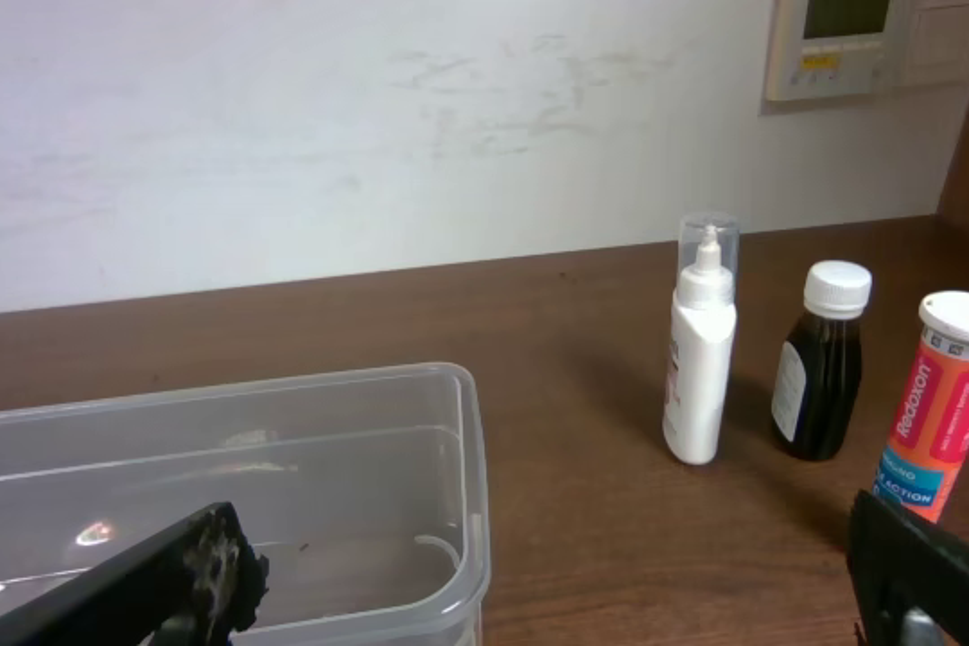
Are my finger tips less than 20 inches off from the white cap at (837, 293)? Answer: yes
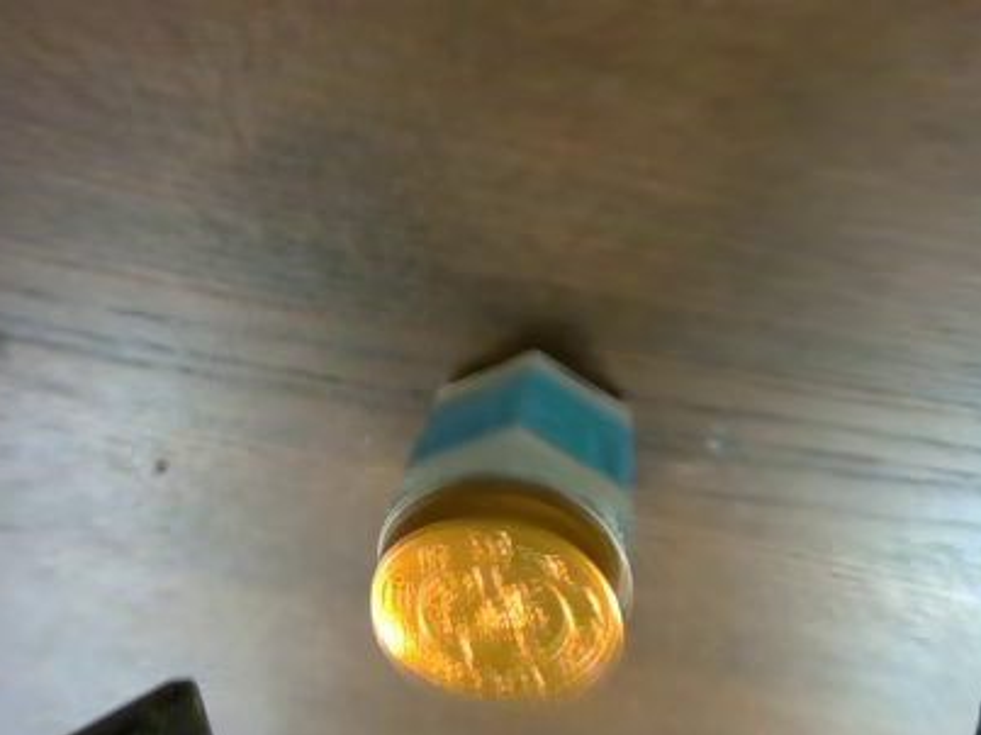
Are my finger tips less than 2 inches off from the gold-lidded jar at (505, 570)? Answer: yes
